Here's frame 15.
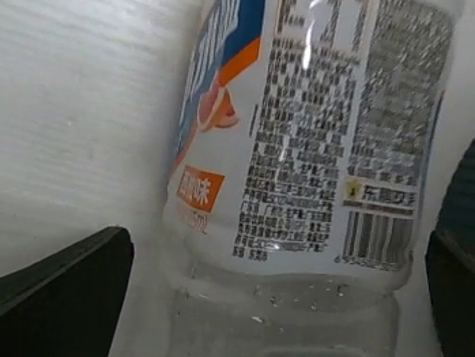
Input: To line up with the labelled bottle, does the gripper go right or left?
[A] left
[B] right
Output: [B] right
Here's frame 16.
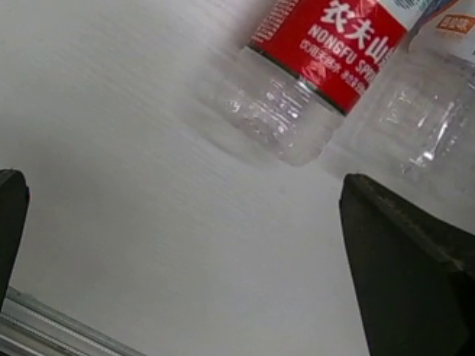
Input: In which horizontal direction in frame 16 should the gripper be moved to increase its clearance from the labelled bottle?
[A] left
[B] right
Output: [A] left
